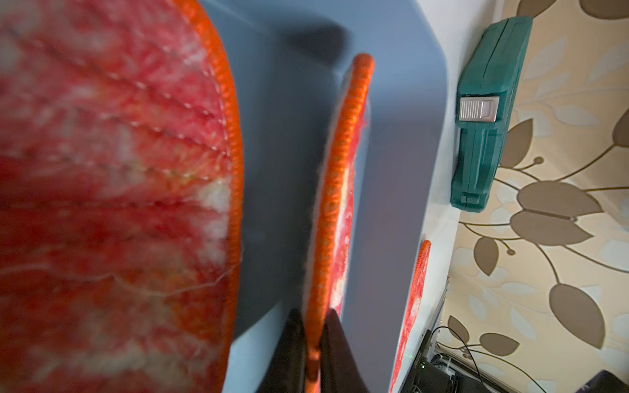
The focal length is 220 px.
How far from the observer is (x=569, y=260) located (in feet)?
1.70

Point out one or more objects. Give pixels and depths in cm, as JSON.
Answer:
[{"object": "insole", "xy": [335, 170], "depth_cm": 7.6}, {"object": "orange edging", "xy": [326, 237], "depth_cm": 7.8}]

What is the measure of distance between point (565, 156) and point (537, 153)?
45 mm

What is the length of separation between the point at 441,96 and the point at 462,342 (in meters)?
0.92

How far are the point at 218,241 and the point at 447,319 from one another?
0.93 metres

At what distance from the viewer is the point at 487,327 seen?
0.67 meters

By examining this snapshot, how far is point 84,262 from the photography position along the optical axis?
4.7 cm

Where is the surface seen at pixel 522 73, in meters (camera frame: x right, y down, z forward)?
(0.474, -0.260, 0.498)

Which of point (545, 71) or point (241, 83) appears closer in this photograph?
point (241, 83)

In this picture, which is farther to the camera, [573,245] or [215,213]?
[573,245]

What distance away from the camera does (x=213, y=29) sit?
0.06 meters

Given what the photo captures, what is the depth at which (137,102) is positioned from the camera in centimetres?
4.7

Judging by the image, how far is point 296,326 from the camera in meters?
0.08

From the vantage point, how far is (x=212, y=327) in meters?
0.07

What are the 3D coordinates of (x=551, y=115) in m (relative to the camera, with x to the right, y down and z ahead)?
(0.527, -0.166, 0.484)

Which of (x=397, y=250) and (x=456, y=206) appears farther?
(x=456, y=206)

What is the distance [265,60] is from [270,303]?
0.312 feet

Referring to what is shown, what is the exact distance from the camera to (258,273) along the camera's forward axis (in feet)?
0.31
